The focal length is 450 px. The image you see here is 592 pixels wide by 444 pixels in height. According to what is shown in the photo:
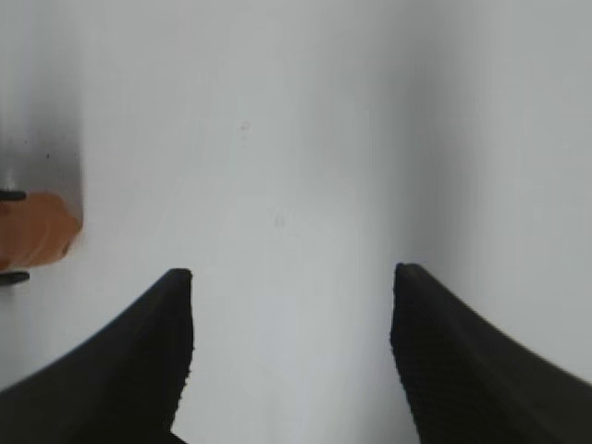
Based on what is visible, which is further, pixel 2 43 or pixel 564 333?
pixel 2 43

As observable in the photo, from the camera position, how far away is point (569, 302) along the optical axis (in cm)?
35.3

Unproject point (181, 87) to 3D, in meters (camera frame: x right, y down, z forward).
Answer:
(-0.100, -0.102, 0.393)

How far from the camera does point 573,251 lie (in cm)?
35.1

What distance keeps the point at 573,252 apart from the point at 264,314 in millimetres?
250

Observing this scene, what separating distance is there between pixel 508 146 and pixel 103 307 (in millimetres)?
368

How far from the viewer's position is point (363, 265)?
1.231 feet

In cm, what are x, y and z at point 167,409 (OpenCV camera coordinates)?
(-2.9, 4.5, 10.1)

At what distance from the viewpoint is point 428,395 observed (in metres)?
0.095

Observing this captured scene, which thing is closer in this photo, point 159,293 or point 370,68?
point 159,293

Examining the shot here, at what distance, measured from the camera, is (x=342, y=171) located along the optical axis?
0.376 metres

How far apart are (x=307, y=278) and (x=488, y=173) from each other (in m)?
0.168

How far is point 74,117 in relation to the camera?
40.8 cm

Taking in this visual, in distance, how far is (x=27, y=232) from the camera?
33.8cm

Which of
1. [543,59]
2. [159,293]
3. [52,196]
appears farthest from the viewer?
[52,196]

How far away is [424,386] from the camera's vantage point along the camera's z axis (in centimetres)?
9.8

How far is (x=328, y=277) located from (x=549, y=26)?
0.260 metres

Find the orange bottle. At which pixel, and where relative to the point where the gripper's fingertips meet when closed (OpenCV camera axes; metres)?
(32, 230), offset (-0.198, -0.007, 0.222)
